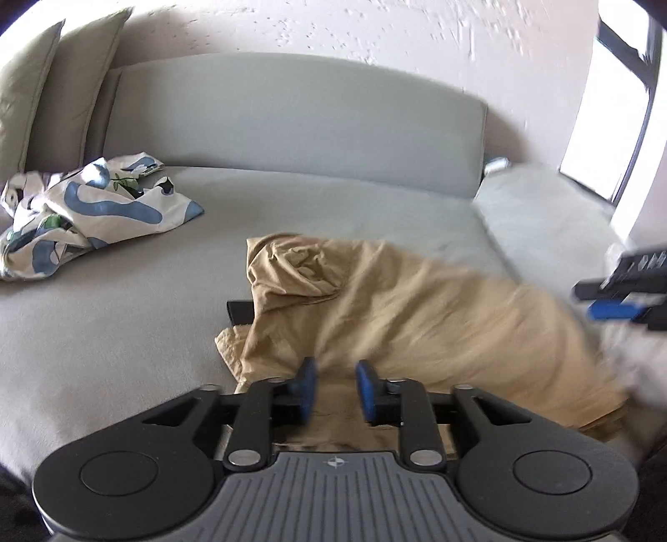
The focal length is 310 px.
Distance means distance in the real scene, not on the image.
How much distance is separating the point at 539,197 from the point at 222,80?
66.0cm

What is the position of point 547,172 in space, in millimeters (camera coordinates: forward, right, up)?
(559, 491, 283)

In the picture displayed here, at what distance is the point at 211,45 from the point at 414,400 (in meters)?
0.817

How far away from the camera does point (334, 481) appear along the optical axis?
0.171 ft

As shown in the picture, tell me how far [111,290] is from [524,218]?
57.4 cm

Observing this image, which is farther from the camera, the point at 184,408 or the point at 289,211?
the point at 289,211

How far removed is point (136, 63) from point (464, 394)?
2.727ft

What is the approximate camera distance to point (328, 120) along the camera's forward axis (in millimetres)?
524

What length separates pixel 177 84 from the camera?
0.474m

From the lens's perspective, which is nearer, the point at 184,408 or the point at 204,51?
the point at 184,408

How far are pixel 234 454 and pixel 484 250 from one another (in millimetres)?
426

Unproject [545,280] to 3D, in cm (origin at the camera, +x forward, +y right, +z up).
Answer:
(33.9, 27.2, 1.7)

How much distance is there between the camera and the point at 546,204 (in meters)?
0.447

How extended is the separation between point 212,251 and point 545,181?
641 mm

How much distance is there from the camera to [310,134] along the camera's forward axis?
53.1 centimetres

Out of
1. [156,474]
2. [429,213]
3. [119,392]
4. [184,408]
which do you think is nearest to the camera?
[156,474]

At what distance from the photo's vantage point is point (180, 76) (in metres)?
0.469

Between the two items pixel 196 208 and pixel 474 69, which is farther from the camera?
pixel 474 69

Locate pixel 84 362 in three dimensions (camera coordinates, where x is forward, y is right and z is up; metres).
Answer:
(0.155, -0.175, -0.048)

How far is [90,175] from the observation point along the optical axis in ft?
0.858

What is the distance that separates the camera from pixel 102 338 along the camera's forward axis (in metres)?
0.177

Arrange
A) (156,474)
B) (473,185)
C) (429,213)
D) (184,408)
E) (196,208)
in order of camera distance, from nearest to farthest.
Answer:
1. (156,474)
2. (184,408)
3. (196,208)
4. (429,213)
5. (473,185)

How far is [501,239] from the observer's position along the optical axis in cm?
43.9
